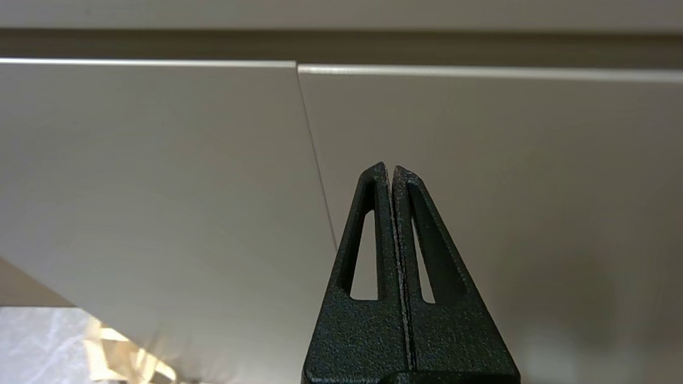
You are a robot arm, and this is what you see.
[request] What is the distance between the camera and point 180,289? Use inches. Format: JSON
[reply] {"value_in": 23.4}
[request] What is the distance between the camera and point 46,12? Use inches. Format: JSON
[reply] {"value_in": 10.6}
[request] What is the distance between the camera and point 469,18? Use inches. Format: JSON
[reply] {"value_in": 8.9}
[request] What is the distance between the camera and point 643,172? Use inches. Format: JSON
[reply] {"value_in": 11.0}
